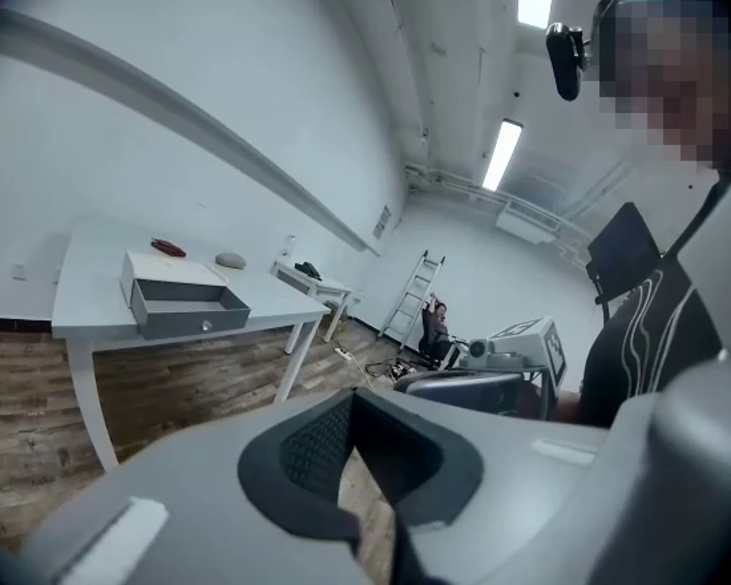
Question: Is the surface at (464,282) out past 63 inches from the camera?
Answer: Yep.

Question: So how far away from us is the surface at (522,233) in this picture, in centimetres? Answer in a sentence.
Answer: Looking through the camera, the surface at (522,233) is about 287.8 centimetres away.

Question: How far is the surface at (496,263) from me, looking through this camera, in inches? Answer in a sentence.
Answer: The distance from the camera to the surface at (496,263) is 127.9 inches.

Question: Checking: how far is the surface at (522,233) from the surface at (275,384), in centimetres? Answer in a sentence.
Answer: The distance of the surface at (522,233) from the surface at (275,384) is about 406.6 centimetres.

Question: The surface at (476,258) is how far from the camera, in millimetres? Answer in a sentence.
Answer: The camera sees the surface at (476,258) at a depth of 3363 millimetres.

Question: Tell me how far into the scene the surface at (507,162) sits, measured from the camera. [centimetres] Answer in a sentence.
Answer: The estimated depth of the surface at (507,162) from the camera is 169.0 centimetres.

